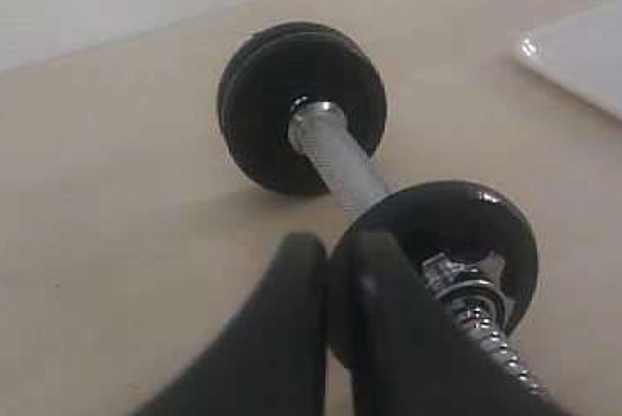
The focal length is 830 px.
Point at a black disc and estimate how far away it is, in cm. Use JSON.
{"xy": [297, 61], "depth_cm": 41.0}
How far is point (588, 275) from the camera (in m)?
0.387
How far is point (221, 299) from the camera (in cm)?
40.1
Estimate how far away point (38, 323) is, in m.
0.401
